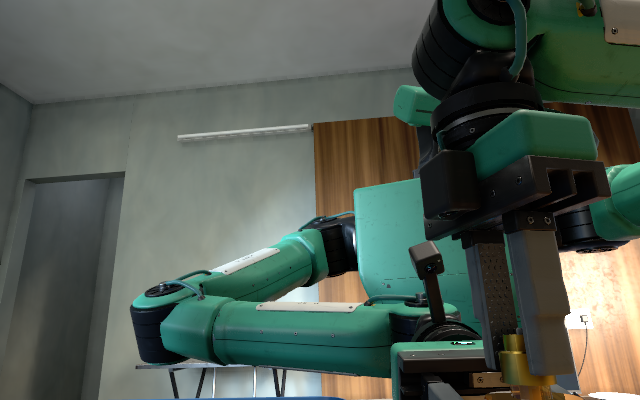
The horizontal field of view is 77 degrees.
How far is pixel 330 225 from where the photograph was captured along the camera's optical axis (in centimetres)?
85.8

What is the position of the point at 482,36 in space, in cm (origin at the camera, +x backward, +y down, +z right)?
(-24.8, -10.0, 10.0)

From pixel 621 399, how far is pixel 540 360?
255.6cm

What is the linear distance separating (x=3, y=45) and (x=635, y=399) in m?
4.25

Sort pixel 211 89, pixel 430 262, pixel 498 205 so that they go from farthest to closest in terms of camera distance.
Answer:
pixel 211 89 → pixel 430 262 → pixel 498 205

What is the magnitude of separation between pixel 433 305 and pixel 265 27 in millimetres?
2601

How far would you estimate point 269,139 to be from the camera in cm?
302.6

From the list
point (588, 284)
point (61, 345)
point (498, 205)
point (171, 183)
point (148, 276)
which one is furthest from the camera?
point (61, 345)

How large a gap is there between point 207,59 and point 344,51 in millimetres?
982

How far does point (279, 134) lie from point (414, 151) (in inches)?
39.27

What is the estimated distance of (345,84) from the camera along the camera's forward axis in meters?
3.09

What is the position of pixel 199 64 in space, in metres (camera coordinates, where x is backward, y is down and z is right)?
(-2.952, -0.989, -0.879)

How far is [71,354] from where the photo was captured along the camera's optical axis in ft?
11.88

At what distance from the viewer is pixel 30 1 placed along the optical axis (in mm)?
2348

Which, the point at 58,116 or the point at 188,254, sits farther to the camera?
the point at 58,116

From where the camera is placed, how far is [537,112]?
210 millimetres

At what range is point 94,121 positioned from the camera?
10.698ft

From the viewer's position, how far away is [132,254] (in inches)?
113.46

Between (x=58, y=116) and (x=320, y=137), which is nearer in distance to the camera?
(x=320, y=137)

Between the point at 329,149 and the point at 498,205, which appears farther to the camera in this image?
the point at 329,149

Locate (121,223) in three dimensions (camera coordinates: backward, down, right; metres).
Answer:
(-2.964, 0.172, -1.454)

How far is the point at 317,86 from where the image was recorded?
122.55 inches

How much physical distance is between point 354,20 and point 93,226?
10.498 ft
